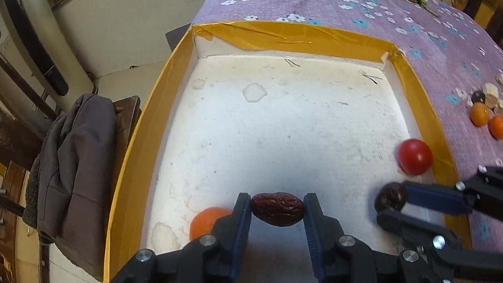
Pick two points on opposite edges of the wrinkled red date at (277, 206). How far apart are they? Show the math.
Real size ≈ 1.9 cm
Endpoints: (277, 192), (277, 226)
Size in the image = 226 - 192 = 34 px
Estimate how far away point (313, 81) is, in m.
0.21
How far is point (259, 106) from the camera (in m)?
0.19
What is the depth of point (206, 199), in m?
0.14
